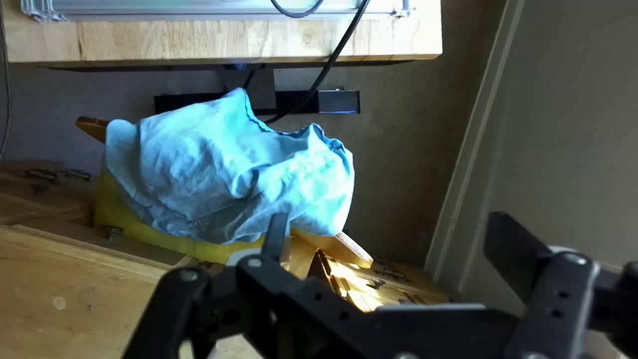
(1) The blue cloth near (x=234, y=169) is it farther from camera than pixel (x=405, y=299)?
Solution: no
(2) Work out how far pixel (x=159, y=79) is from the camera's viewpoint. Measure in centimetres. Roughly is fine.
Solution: 108
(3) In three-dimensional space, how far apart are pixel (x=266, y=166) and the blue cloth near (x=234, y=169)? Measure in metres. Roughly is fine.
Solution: 0.04
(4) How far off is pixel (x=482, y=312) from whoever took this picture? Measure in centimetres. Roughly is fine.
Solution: 10
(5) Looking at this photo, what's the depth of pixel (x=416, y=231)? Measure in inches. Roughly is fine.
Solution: 51
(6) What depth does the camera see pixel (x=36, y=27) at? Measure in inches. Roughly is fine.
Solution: 21
